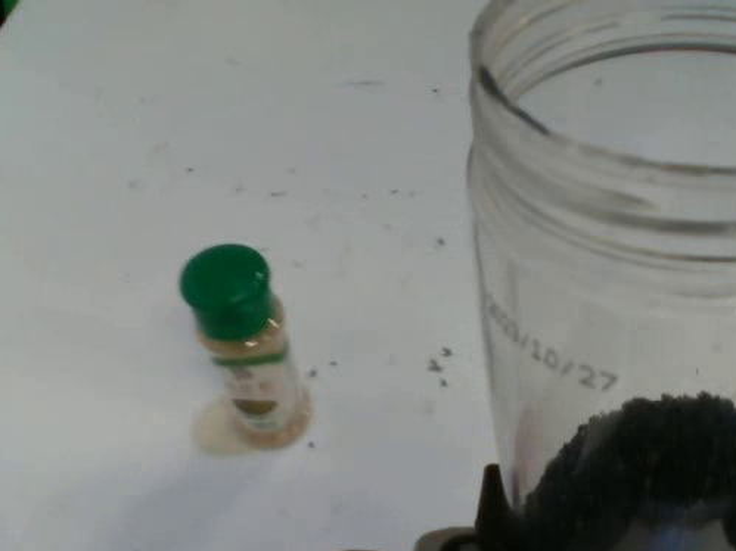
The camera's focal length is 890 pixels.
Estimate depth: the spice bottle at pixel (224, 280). 14.1 in
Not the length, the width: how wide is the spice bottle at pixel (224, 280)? 1.3 in
